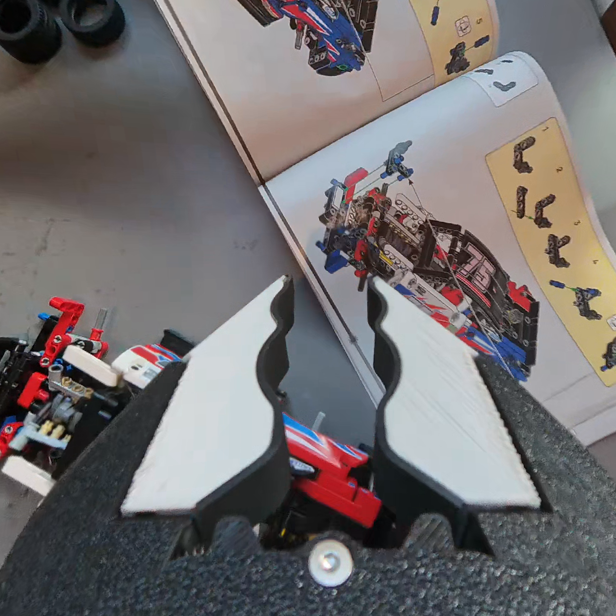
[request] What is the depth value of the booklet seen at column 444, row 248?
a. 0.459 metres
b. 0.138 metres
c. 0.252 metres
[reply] c.
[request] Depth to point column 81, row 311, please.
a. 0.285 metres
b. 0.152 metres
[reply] a.
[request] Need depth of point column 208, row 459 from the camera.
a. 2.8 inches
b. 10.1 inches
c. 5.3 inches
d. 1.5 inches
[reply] a.
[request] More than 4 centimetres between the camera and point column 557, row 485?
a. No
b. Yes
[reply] b.
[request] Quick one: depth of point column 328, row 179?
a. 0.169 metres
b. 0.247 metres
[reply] b.
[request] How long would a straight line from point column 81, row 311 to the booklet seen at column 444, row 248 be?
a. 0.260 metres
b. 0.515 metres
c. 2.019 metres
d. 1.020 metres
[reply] a.
